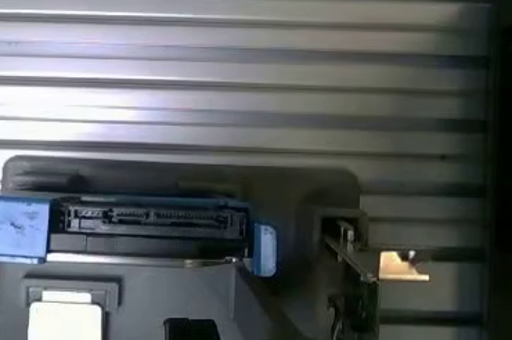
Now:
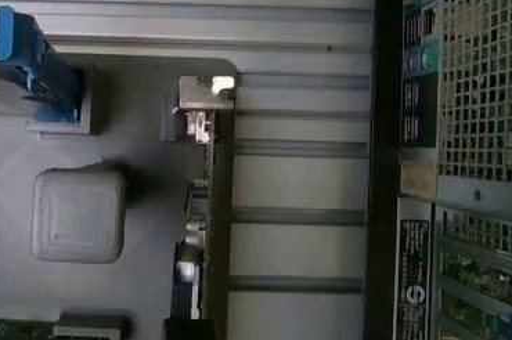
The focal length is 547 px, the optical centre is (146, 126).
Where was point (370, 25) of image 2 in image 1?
[486, 139]
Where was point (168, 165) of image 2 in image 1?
[295, 271]
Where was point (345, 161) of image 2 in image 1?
[459, 264]
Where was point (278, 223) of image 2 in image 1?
[397, 324]
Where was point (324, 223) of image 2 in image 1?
[440, 324]
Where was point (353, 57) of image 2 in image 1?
[466, 166]
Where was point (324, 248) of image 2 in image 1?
out of view
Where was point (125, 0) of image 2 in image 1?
[250, 111]
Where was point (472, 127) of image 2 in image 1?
out of view
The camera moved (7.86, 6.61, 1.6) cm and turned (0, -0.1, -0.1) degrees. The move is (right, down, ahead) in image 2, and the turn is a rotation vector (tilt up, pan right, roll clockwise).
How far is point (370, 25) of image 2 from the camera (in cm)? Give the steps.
Match in image 1: (486, 139)
Lens distortion: small
With the camera's turn undone = (486, 139) rotated by (0, 0.1, 0.1) degrees = (487, 140)
Disparity in x = 487 − 370 = 117 px
Pixels from centre = 487 − 146 = 341 px
Depth = (focal length × move right − pixels from centre × move ahead) ÷ disparity = (547 × 7.86 − 341 × 1.6) ÷ 117 = (4299.42 − 545.6) ÷ 117 = 3753.82 ÷ 117 = 32.1 cm
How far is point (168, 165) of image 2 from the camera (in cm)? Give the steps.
Match in image 1: (295, 271)
Lens distortion: small
With the camera's turn undone = (295, 271) rotated by (0, 0.1, 0.1) degrees = (296, 271)
Disparity in x = 296 − 168 = 128 px
Pixels from centre = 296 − 146 = 150 px
Depth = (focal length × move right − pixels from centre × move ahead) ÷ disparity = (547 × 7.86 − 150 × 1.6) ÷ 128 = (4299.42 − 240) ÷ 128 = 4059.42 ÷ 128 = 31.7 cm
